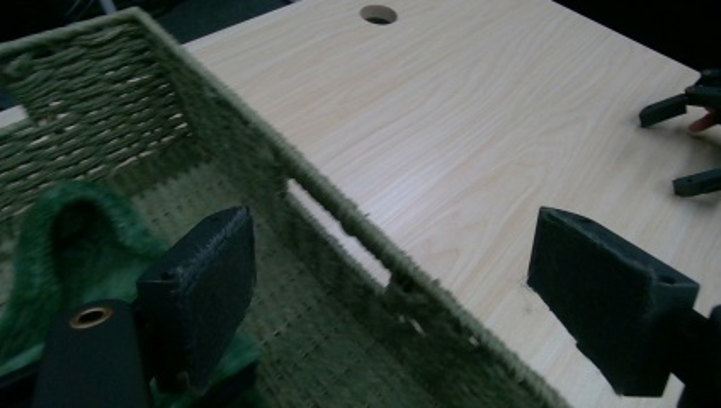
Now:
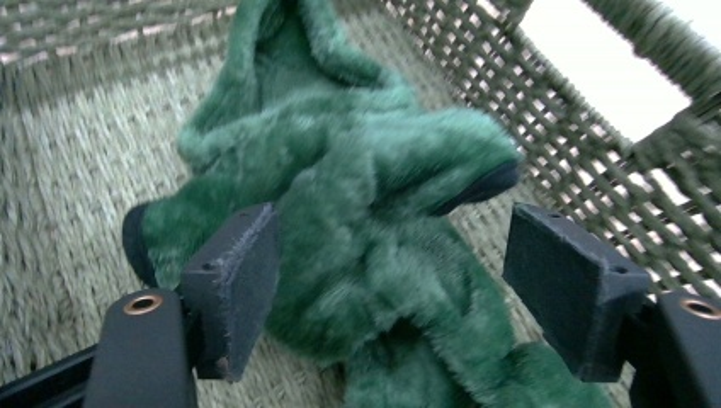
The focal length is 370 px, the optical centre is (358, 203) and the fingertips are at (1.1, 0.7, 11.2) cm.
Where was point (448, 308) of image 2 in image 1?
out of view
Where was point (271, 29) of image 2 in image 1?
[76, 226]
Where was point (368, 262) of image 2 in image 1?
out of view
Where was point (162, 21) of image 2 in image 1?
out of view
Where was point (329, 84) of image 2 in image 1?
[144, 261]
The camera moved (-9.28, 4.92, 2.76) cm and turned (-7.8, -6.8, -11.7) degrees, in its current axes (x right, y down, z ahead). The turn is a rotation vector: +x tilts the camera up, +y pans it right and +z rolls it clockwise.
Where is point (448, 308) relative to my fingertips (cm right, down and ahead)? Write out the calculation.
In image 1: out of view, so can't triangulate
Depth ≈ 14.9 cm
Right of the camera = (x - centre x) · depth / focal length = (448 - 358) · 14.9 / 370 = 3.6 cm
Down from the camera = (y - centre y) · depth / focal length = (308 - 203) · 14.9 / 370 = 4.2 cm
From the fingertips = (right, down, depth) - fingertips = (3.6, 4.2, 14.9) - (1.1, 0.7, 11.2) = (2.5, 3.5, 3.7) cm
Is that point where the fingertips would close? no
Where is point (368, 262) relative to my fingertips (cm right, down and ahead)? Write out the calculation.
In image 1: out of view, so can't triangulate
Depth ≈ 14.8 cm
Right of the camera = (x - centre x) · depth / focal length = (368 - 358) · 14.8 / 370 = 0.4 cm
Down from the camera = (y - centre y) · depth / focal length = (262 - 203) · 14.8 / 370 = 2.4 cm
From the fingertips = (right, down, depth) - fingertips = (0.4, 2.4, 14.8) - (1.1, 0.7, 11.2) = (-0.7, 1.7, 3.6) cm
Is that point where the fingertips would close? no
